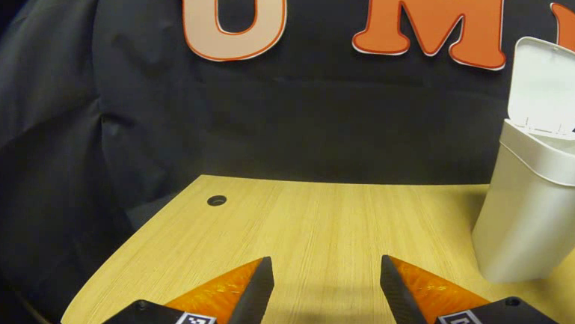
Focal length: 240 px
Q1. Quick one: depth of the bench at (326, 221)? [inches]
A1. It's roughly 19.8in from the lens.

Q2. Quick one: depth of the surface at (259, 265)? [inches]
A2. It's roughly 5.4in from the lens.

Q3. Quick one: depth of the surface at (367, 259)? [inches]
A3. It's roughly 15.2in from the lens.

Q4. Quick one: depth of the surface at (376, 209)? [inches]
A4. It's roughly 20.4in from the lens.

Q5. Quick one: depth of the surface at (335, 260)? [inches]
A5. It's roughly 15.6in from the lens.

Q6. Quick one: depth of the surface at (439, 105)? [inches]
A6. It's roughly 17.6in from the lens.

